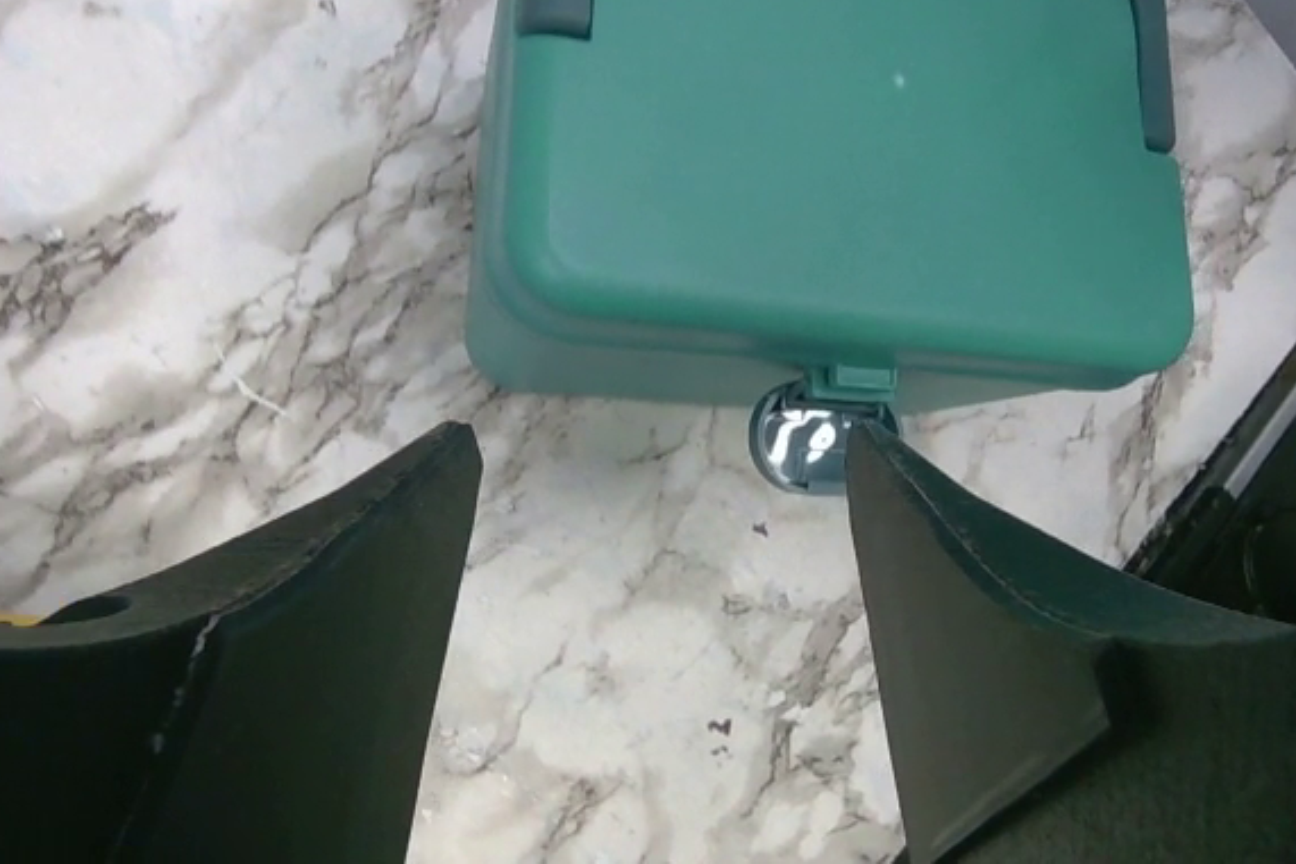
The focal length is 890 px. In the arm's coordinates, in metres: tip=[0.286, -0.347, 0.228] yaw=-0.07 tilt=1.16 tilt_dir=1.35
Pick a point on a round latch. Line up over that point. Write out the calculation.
Round latch: pixel (797, 432)
Going straight down, the gripper lands at: (510, 512)
Gap right in the image ≈ 0.069 m
Gap up in the image ≈ 0.019 m
Image right, in the arm's axes = (cos(yaw), sin(yaw)) = (cos(-0.07), sin(-0.07)) = (0.998, -0.070)
Image up, in the arm's axes = (-sin(yaw), cos(yaw)) = (0.070, 0.998)
Move = gap right × image right + gap up × image up = 0.069 × (0.998, -0.070) + 0.019 × (0.070, 0.998) = (0.070, 0.014) m
Target = tip + move = (0.286, -0.347) + (0.070, 0.014) = (0.356, -0.333) m
Length of the move = √(0.070² + 0.014²) = 0.071 m
Lined up already (within 0.02 m)? 0.071 ≥ 0.02, so no
